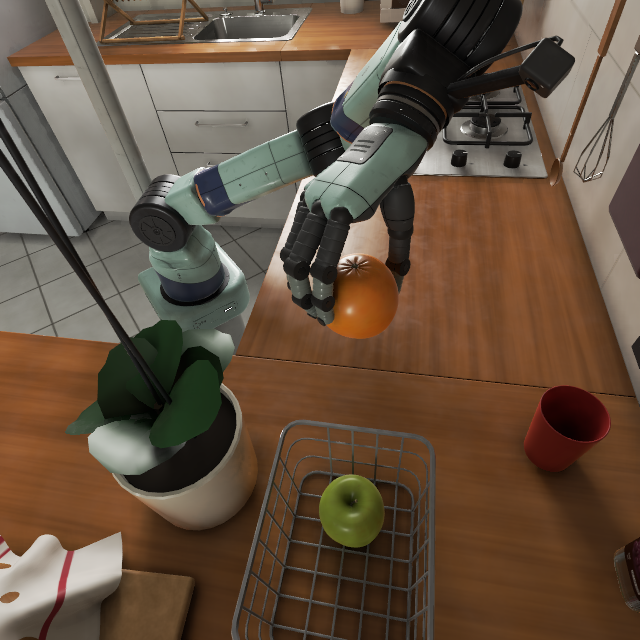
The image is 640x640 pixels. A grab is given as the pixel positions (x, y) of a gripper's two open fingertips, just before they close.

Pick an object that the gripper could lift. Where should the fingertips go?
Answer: [[312, 513], [391, 510]]

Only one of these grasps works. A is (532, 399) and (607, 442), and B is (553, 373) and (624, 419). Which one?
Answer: A

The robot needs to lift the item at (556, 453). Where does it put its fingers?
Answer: [[529, 402], [604, 450]]

